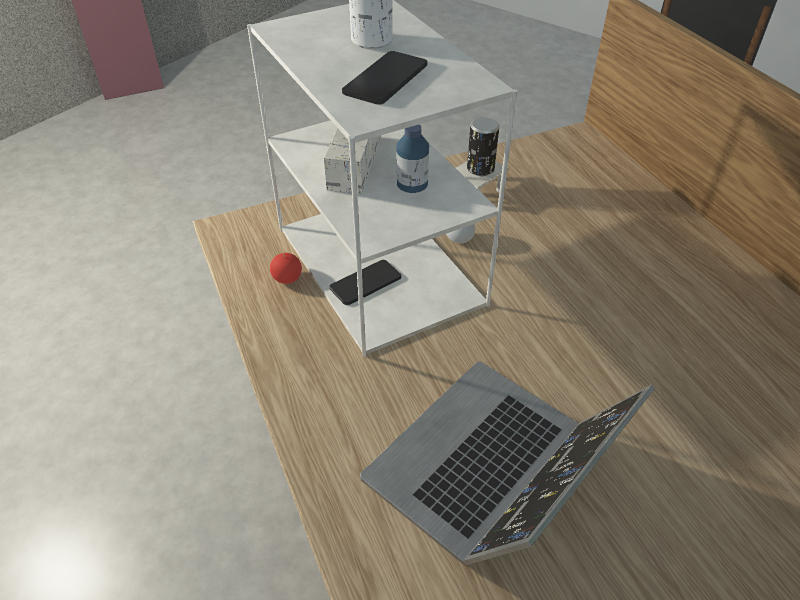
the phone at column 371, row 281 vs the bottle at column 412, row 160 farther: the phone
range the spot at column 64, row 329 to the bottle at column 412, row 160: 1.89m
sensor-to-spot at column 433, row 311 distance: 1.39m
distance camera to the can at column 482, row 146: 1.56m
